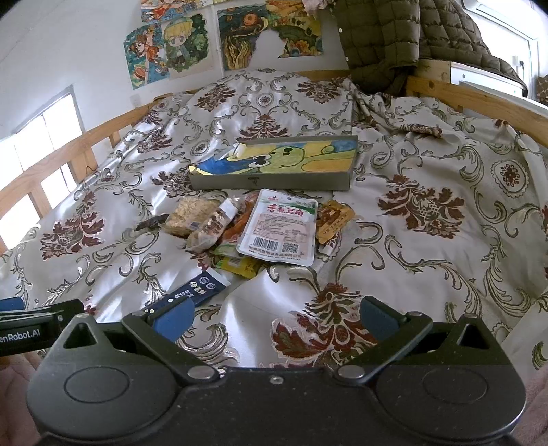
(1) Which is farther out, the surface at (136, 109) or the shallow grey cardboard tray at (274, 180)?
1) the shallow grey cardboard tray at (274, 180) 2) the surface at (136, 109)
Solution: 2) the surface at (136, 109)
(2) Is it more than 0.24 m from the camera to the surface at (451, 140)?
1) Yes 2) No
Solution: 1) Yes
(3) In this photo, does the floral satin bedspread at (428, 206) lie less than 0.5 m from the point the shot was taken from?
1) Yes 2) No
Solution: 1) Yes
(4) Work out which of the surface at (123, 132) and the surface at (74, 133) is closer to the camera.
1) the surface at (74, 133) 2) the surface at (123, 132)
Solution: 2) the surface at (123, 132)
(5) What is the direct line distance between the surface at (136, 109) and the surface at (82, 339)?
1) 0.57 m 2) 0.27 m 3) 1.21 m
Solution: 3) 1.21 m
(6) What distance is the surface at (316, 71) from the camera at?
1) 2.74 m 2) 1.75 m 3) 1.12 m 4) 0.71 m
Solution: 3) 1.12 m
